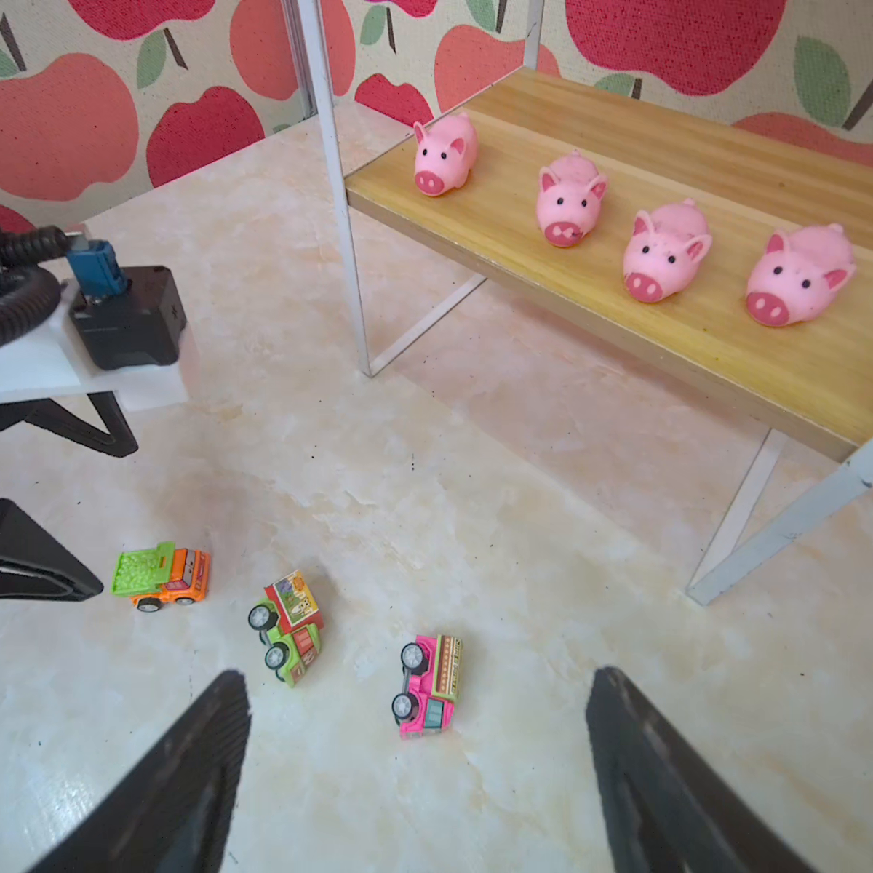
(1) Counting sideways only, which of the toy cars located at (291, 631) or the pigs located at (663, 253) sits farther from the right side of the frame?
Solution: the toy cars
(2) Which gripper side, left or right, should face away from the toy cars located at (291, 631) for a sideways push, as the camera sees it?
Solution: right
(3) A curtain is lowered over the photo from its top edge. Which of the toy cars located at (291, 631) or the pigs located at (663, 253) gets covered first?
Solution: the pigs
